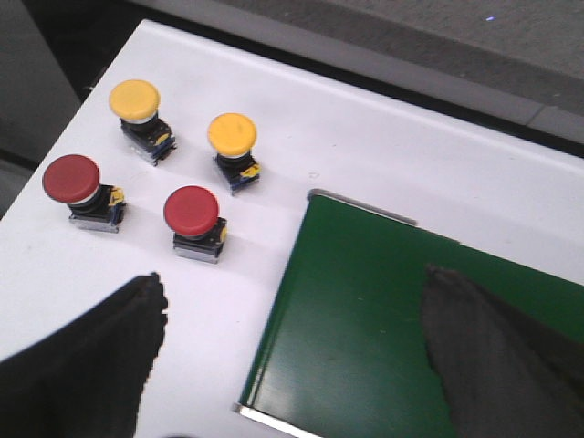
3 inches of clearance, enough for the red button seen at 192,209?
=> yes
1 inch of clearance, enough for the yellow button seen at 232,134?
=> no
